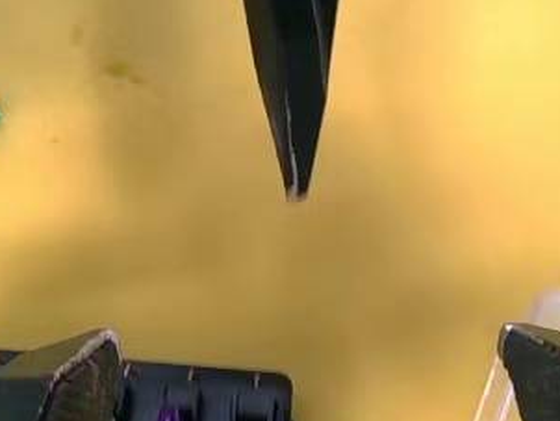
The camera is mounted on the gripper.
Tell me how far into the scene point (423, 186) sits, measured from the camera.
19.5 centimeters
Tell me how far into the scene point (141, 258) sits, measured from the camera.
18.2 centimeters
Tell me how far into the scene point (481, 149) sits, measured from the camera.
20.2 centimeters
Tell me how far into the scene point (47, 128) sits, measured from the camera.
19.8 centimeters
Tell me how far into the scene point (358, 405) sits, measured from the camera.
16.6 centimeters
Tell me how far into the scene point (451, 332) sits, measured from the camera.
17.6 centimeters
